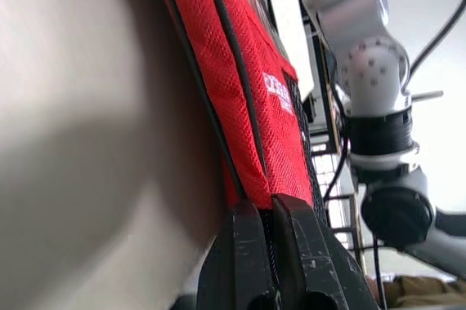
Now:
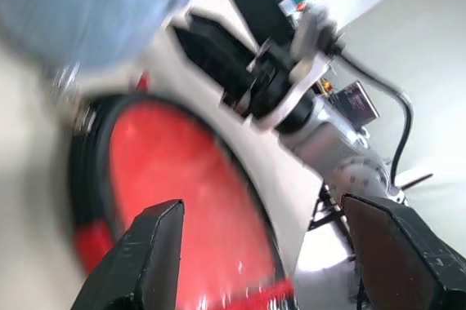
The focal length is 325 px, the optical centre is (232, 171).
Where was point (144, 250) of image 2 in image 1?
on the gripper
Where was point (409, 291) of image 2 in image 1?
on the gripper
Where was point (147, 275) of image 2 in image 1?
on the gripper
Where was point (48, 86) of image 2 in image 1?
out of view
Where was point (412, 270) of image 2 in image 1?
on the gripper
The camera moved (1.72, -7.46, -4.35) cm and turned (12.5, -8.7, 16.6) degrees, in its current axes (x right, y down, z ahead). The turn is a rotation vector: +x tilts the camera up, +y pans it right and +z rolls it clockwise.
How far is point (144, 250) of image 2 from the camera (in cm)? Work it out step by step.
Match in image 1: it moves with the camera, so can't triangulate
Estimated depth ≈ 6.9 cm
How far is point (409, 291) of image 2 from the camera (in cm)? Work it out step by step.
Match in image 1: it moves with the camera, so can't triangulate
Estimated depth ≈ 6.9 cm
